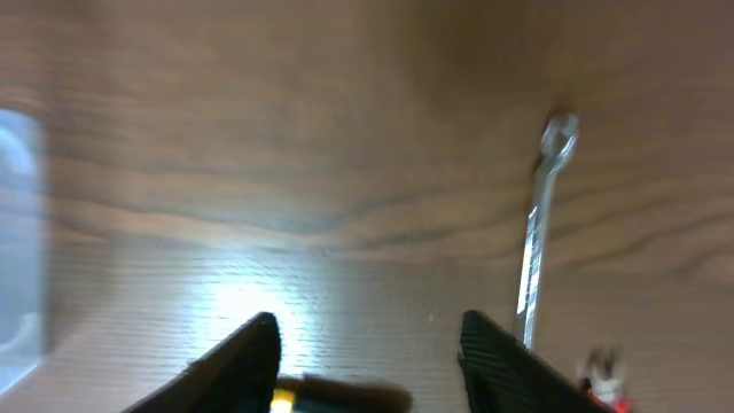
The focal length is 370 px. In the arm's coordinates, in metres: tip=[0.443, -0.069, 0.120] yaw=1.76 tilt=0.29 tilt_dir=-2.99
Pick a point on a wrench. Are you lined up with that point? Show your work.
Wrench: pixel (562, 130)
Spot straight below the gripper: (362, 232)
Error right in the picture ~ 0.117 m
Error up in the picture ~ 0.062 m
Picture right, in the arm's axes = (cos(yaw), sin(yaw)) = (cos(1.76), sin(1.76)) = (-0.188, 0.982)
Picture up, in the arm's axes = (-sin(yaw), cos(yaw)) = (-0.982, -0.188)
Move = error right * picture right + error up * picture up = 0.117 * (-0.188, 0.982) + 0.062 * (-0.982, -0.188) = (-0.083, 0.103) m
Target = tip + move = (0.443, -0.069) + (-0.083, 0.103) = (0.360, 0.034) m
Distance to move = sqrt((-0.083)**2 + 0.103**2) = 0.132 m
Lined up (within 0.02 m)? 0.132 >= 0.02, so no
